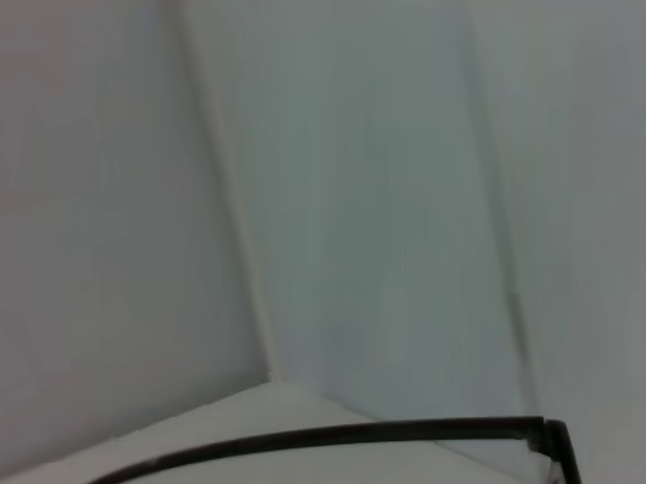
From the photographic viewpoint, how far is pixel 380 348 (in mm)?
799

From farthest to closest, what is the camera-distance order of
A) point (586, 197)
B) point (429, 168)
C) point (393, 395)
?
point (393, 395)
point (429, 168)
point (586, 197)

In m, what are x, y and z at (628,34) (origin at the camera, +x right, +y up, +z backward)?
(0.159, 0.108, -0.450)

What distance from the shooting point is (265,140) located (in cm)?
85.6

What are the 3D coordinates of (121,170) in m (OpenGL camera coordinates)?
(-0.201, 0.072, -0.872)

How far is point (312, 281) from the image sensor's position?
881 mm

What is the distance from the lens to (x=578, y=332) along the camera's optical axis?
0.562m

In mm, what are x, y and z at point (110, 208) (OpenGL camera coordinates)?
(-215, 34, -882)

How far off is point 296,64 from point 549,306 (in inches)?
12.44

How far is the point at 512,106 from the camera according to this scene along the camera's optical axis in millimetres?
540

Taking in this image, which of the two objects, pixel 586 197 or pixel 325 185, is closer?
pixel 586 197

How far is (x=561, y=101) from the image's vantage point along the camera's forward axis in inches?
19.84

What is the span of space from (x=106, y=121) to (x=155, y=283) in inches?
7.16

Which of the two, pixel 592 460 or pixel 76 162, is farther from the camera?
pixel 76 162

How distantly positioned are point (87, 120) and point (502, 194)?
1.450 feet

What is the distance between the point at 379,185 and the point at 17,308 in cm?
39.2

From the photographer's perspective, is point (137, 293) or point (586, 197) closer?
point (586, 197)

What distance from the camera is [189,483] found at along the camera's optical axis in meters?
0.783

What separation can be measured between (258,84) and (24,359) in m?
0.357

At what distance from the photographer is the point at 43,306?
872 mm

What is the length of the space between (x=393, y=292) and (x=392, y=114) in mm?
169

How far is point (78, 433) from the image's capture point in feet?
2.981

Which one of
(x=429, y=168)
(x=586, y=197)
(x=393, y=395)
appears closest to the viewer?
(x=586, y=197)
